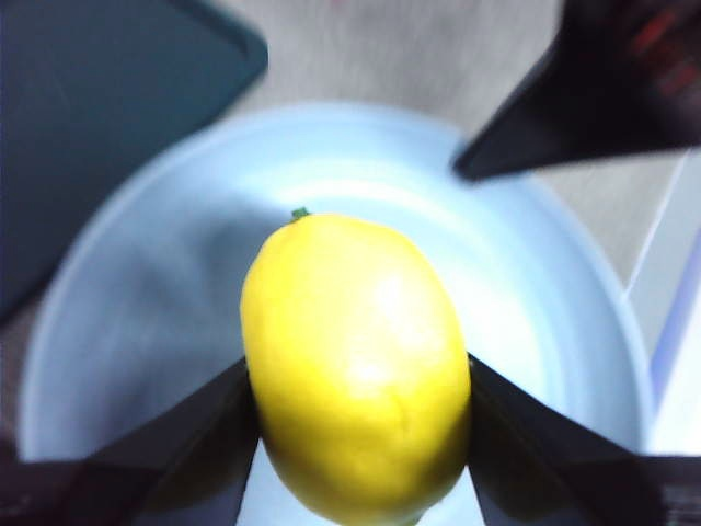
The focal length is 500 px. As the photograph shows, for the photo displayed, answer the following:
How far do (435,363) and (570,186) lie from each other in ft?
0.81

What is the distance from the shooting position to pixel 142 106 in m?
0.29

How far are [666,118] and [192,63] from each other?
0.26m

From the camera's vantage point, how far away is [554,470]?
7.8cm

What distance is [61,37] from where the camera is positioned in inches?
11.72

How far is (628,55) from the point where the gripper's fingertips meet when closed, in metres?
0.12

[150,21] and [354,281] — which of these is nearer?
[354,281]

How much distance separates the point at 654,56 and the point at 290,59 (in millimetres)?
228

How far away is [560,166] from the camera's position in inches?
6.66

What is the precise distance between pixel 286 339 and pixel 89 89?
10.28 inches

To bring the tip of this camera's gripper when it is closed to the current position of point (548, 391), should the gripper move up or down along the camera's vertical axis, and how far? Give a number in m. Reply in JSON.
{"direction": "down", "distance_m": 0.035}

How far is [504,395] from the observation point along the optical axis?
0.334 ft

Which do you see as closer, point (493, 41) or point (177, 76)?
point (177, 76)

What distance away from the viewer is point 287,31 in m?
0.32

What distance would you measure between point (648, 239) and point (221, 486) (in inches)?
11.48

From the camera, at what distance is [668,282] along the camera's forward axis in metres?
0.29

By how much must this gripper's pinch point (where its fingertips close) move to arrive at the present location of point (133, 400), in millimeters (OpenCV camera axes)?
(-100, 34, 89)

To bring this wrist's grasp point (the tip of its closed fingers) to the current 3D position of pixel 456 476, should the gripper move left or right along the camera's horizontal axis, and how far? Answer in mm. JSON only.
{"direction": "right", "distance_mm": 21}

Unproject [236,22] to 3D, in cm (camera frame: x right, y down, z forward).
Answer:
(-7.7, -15.1, 31.4)

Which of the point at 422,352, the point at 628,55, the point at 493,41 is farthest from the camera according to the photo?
the point at 493,41

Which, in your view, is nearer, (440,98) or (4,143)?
(4,143)

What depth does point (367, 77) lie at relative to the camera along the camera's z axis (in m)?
0.32

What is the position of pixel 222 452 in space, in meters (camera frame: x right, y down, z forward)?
(-0.027, 0.037, 0.098)

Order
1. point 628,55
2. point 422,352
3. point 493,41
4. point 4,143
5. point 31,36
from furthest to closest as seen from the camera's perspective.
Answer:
1. point 493,41
2. point 31,36
3. point 4,143
4. point 628,55
5. point 422,352

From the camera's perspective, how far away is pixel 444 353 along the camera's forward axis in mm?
101

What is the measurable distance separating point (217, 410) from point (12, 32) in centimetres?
31.5

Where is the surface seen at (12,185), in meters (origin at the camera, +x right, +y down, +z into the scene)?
(-0.179, -0.040, 0.258)
